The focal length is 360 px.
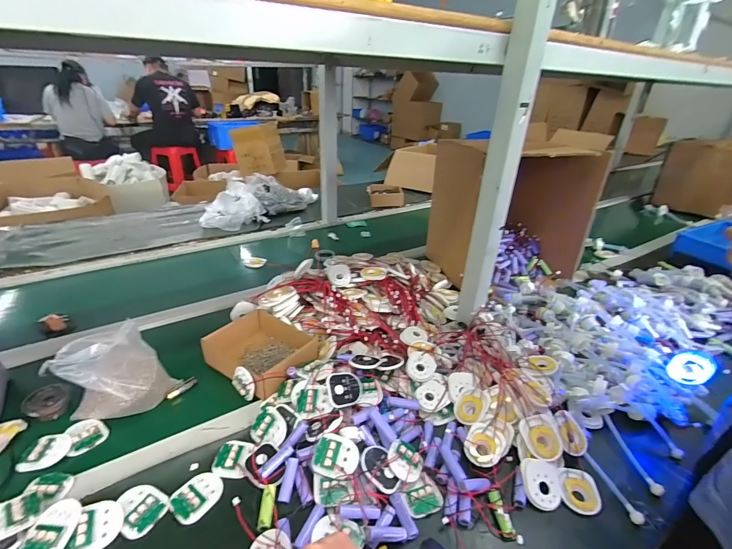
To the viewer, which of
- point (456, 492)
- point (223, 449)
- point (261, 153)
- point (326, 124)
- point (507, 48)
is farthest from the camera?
point (261, 153)

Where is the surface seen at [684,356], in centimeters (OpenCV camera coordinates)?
(45.6, 11.8, 51.6)

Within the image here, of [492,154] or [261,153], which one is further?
[261,153]

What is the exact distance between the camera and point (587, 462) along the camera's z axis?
0.487 m

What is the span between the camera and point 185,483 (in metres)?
0.457

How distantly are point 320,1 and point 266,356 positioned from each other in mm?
545

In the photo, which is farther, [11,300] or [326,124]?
[326,124]

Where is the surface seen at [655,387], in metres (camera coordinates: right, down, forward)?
(0.419, 0.163, 0.522)

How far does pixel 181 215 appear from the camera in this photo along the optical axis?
50.63 inches

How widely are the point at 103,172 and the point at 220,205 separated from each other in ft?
4.897

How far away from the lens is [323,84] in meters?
1.053

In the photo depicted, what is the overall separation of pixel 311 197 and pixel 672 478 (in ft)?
4.065

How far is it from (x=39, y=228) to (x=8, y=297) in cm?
40.9

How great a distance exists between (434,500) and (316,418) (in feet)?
0.609

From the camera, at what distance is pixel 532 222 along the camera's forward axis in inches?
39.41

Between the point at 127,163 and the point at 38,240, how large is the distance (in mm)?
1409

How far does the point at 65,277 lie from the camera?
89.0cm

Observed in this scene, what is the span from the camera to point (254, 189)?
1.337 m

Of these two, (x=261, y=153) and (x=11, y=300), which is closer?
(x=11, y=300)

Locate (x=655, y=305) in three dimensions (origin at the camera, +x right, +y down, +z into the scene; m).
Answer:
(0.569, 0.060, 0.710)

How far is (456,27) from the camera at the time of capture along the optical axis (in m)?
0.490

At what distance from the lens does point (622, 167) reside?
1918 mm

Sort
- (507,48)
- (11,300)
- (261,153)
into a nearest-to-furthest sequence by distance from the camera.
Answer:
1. (507,48)
2. (11,300)
3. (261,153)
